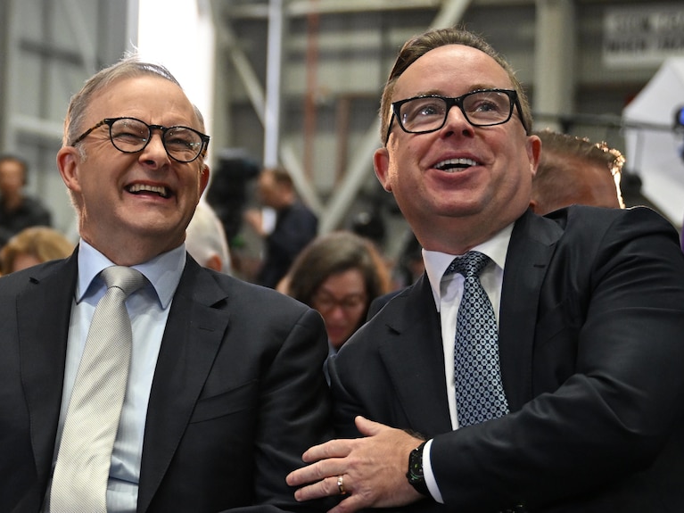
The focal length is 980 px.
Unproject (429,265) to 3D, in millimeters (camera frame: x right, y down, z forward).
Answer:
(164, 17, 1845)

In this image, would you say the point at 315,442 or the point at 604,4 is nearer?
the point at 315,442

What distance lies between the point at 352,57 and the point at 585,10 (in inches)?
98.8

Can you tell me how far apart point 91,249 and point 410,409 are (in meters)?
0.68

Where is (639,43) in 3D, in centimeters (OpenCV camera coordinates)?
(286, -205, 945)

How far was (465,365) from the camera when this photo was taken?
1697 millimetres

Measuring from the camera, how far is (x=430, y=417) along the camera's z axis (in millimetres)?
1704

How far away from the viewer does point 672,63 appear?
20.6 ft

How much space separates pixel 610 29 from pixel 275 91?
3.68 metres

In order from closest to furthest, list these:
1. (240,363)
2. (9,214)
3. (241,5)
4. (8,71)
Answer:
(240,363) → (9,214) → (8,71) → (241,5)

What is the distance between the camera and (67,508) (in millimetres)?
1630

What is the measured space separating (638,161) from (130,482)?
5034 millimetres

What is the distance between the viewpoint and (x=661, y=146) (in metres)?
6.12

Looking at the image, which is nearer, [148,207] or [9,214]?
[148,207]

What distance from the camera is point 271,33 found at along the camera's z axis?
435 inches

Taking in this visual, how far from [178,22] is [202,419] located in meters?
9.06

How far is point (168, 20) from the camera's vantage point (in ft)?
32.7

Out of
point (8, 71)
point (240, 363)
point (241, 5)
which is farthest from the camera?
point (241, 5)

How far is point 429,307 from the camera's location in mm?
1824

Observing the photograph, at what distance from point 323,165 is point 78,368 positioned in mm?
9174

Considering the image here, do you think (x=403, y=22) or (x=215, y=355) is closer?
(x=215, y=355)

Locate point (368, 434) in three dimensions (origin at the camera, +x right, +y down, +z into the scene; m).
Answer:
(0.05, 0.31, 1.68)

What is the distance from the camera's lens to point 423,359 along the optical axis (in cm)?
176
